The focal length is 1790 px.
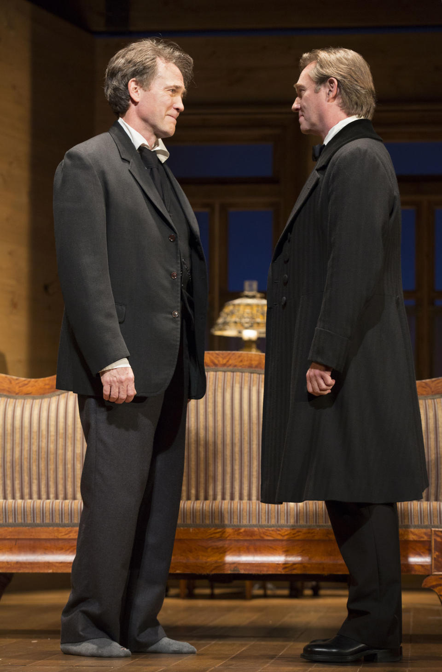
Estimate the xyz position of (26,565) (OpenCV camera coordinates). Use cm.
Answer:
(-64, 76, 588)

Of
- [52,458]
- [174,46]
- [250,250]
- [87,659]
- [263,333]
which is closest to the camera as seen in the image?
[87,659]

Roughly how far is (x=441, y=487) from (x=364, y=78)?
1.74 m

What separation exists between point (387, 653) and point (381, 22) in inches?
319

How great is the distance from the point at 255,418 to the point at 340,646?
1.90 metres

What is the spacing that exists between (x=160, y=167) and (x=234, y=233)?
26.0 feet

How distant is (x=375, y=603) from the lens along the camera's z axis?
14.6 feet

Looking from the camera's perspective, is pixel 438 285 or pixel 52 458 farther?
pixel 438 285

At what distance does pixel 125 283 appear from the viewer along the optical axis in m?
4.77

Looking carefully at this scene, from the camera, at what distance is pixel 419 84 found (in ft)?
40.2

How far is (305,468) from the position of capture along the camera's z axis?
450 cm

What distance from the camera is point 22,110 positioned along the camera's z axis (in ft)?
35.6

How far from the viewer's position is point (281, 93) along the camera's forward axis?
12414 millimetres

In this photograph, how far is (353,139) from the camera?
15.3 ft

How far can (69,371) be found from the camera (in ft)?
15.7

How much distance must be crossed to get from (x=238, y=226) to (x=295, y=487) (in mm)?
8690

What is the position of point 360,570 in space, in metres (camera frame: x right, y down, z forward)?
(0.35, 0.59, 4.47)

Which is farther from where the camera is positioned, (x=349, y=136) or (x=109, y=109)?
(x=109, y=109)

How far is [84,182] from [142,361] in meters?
0.50

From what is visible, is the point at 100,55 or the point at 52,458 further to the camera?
the point at 100,55

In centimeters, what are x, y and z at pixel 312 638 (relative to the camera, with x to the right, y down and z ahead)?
(30, 99, 583)

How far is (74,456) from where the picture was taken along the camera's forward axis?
627 centimetres

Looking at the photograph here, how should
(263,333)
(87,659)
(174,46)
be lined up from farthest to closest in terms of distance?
(263,333), (174,46), (87,659)
